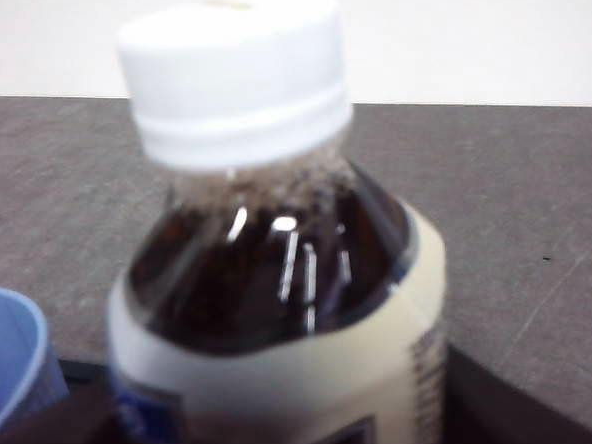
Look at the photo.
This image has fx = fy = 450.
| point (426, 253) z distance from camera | 8.8 centimetres. |
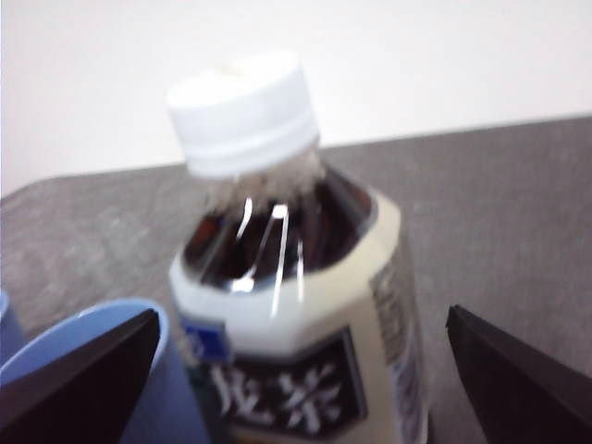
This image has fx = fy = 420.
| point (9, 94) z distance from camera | 80.1 centimetres. |
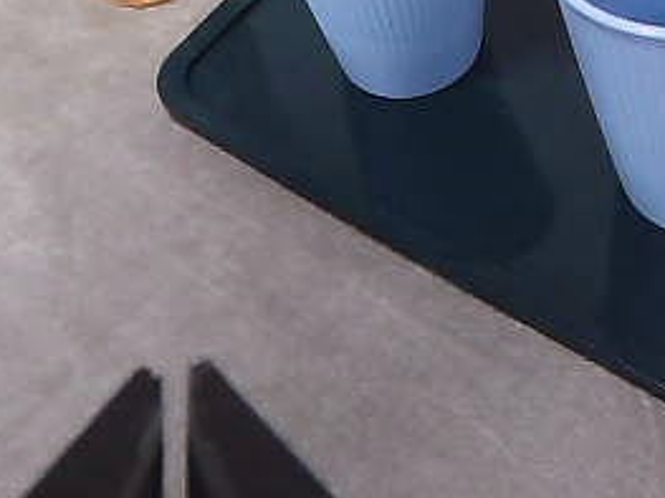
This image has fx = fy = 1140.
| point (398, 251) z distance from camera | 41.5 centimetres. |
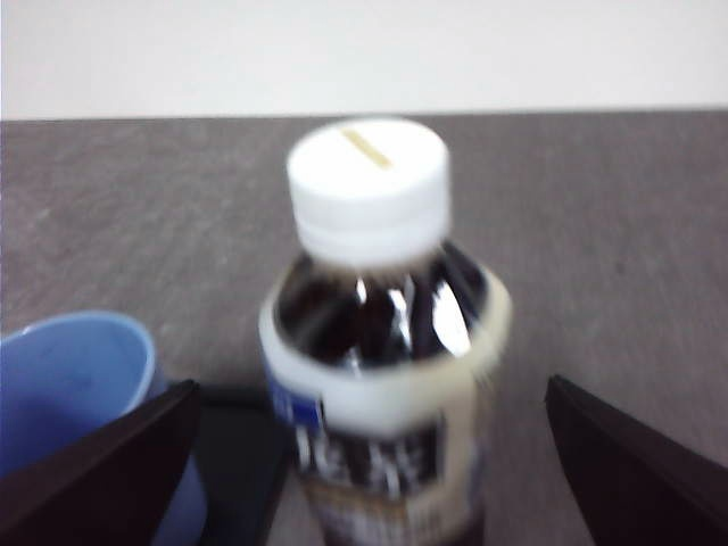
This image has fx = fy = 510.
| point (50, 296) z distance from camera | 40.7 centimetres. |
